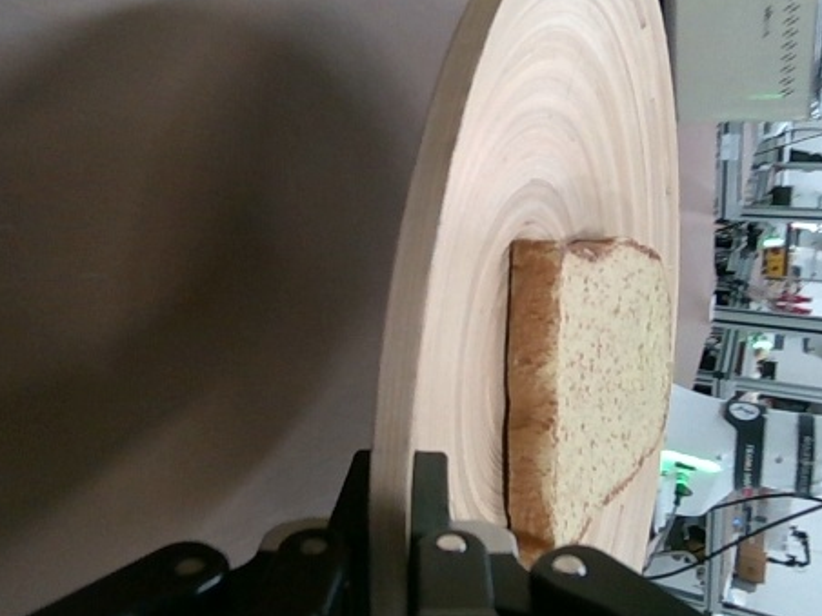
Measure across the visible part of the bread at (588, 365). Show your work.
Physical size ≈ 11.1 cm
Edges: (588, 240), (588, 533)
Apparent size = 533 - 240 = 293 px
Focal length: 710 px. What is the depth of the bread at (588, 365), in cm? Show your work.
Distance = focal length * physical size / apparent size = 710 * 11.1 / 293 = 26.9 cm
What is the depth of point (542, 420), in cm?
23.7
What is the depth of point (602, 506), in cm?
27.7
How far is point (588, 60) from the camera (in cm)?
25.6
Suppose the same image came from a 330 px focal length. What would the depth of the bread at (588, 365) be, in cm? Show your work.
Distance = focal length * physical size / apparent size = 330 * 11.1 / 293 = 12.5 cm
